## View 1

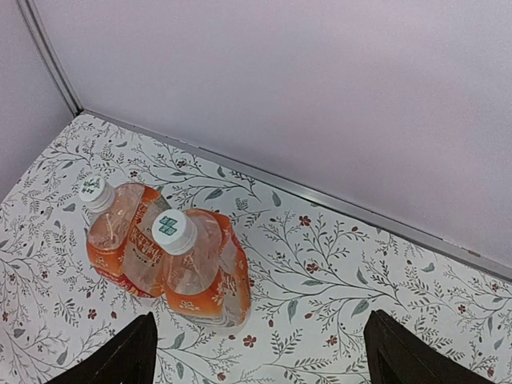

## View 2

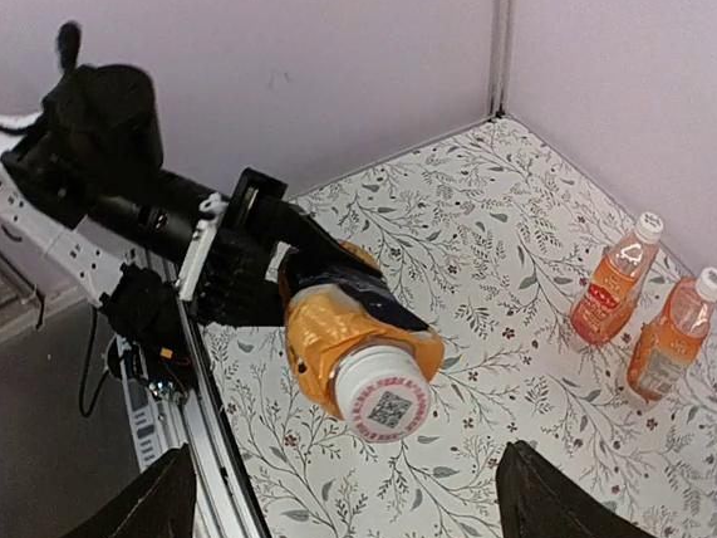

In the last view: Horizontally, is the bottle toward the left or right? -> right
